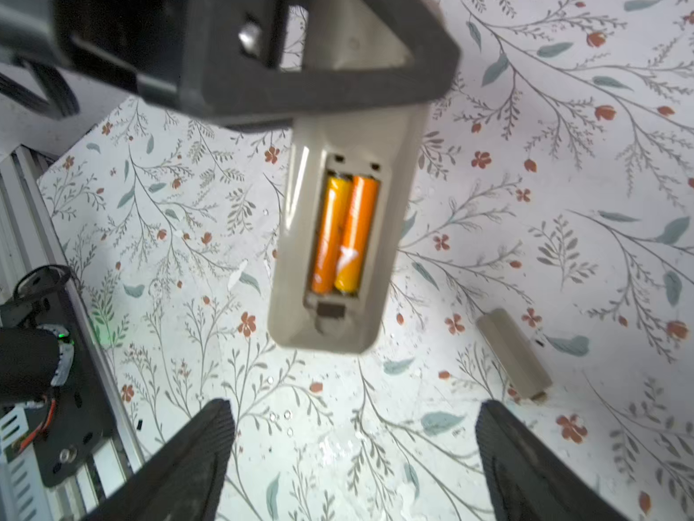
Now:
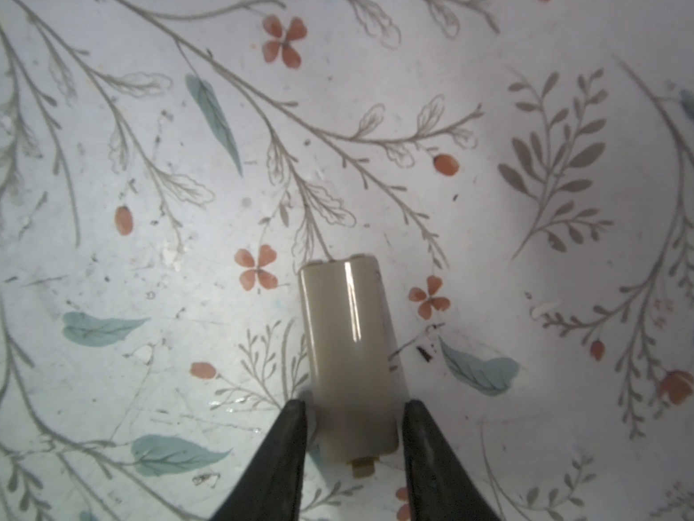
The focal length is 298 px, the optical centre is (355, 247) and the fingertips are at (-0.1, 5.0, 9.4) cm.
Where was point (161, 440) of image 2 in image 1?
[433, 416]
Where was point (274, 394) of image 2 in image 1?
[478, 379]
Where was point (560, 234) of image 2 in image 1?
[577, 276]
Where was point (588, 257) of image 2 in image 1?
[594, 281]
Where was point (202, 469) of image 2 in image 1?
[455, 427]
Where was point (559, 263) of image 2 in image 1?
[582, 287]
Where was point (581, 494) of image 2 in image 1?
[661, 402]
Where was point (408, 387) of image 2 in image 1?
[539, 361]
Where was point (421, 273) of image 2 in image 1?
[523, 308]
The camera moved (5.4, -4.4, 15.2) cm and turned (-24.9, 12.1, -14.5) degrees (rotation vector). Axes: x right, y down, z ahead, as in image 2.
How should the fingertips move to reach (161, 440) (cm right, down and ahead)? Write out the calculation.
In image 1: (433, 416)
Lens distortion: small
With the camera's turn undone = (433, 416) rotated by (24.9, -12.1, 14.5) degrees = (339, 275)
Parallax in x = 339 - 161 = 178 px
Pixels from centre = 339 - 355 = -16 px
Depth = (focal length × move right - pixels from centre × move ahead) / parallax = (298 × 5.4 - (-16) × 15.2) / 178 = (1609.2 - (-243.2)) / 178 = 1852.4 / 178 = 10.4 cm
Right of the camera ≈ -6.8 cm
Down from the camera ≈ 6.3 cm
From the fingertips = (right, down, depth) - fingertips = (-6.8, 6.3, 10.4) - (-0.1, 5.0, 9.4) = (-6.7, 1.3, 1.0) cm
Would the fingertips close on that exact spot? no
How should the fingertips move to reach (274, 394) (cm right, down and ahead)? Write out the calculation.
In image 1: (478, 379)
Lens distortion: small
With the camera's turn undone = (478, 379) rotated by (24.9, -12.1, 14.5) degrees = (385, 255)
Parallax in y = 255 - 394 = -139 px
Pixels from centre = 255 - 247 = 8 px
Depth = (focal length × move down - pixels from centre × move ahead) / parallax = (298 × (-4.4) - 8 × 15.2) / (-139) = (-1311.2 - 121.6) / (-139) = -1432.8 / (-139) = 10.3 cm
Right of the camera ≈ -2.8 cm
Down from the camera ≈ 4.8 cm
From the fingertips = (right, down, depth) - fingertips = (-2.8, 4.8, 10.3) - (-0.1, 5.0, 9.4) = (-2.7, -0.2, 0.9) cm
Would the fingertips close on that exact spot? maybe
